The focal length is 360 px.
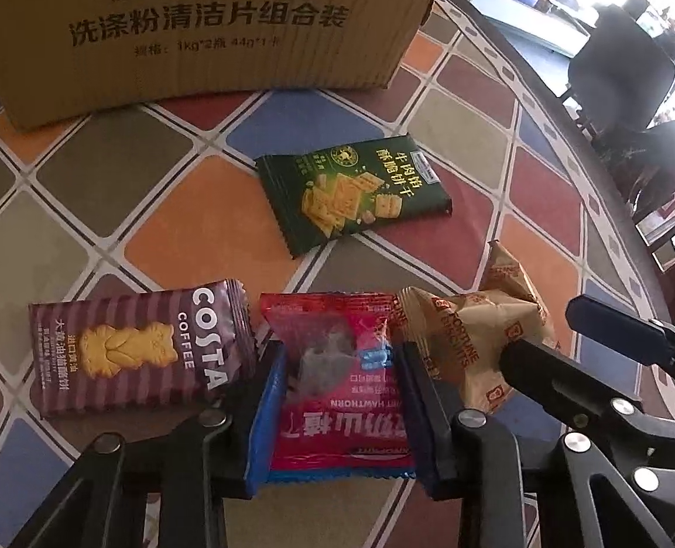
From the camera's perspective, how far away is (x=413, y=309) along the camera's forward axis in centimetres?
12.3

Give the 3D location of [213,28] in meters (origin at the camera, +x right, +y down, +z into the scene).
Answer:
(-0.057, -0.112, 0.129)

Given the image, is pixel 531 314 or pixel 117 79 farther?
pixel 117 79

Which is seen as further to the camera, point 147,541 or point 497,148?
point 497,148

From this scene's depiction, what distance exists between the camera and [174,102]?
16.6cm

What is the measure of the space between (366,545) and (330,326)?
0.294 ft

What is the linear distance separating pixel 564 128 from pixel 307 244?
0.280 m

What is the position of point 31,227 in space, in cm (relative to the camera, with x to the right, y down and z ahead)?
(-14.2, -2.0, 12.1)

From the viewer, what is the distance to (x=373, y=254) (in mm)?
161

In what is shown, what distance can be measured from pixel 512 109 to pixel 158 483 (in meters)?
0.317

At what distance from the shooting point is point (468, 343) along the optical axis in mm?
113

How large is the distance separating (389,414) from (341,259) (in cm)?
7.3

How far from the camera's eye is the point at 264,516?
107mm

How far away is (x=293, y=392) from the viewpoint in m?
0.106

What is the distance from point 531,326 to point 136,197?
169 mm

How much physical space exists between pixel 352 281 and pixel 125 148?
0.425 ft

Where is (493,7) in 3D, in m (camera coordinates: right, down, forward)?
(0.978, -1.654, 1.633)

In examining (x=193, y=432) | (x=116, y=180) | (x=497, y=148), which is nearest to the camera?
(x=193, y=432)

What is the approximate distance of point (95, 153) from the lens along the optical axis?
0.470 feet

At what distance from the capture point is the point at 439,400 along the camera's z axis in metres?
0.087

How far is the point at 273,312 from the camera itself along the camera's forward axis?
0.410ft

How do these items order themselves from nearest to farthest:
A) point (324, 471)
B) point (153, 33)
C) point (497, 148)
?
point (324, 471) → point (153, 33) → point (497, 148)
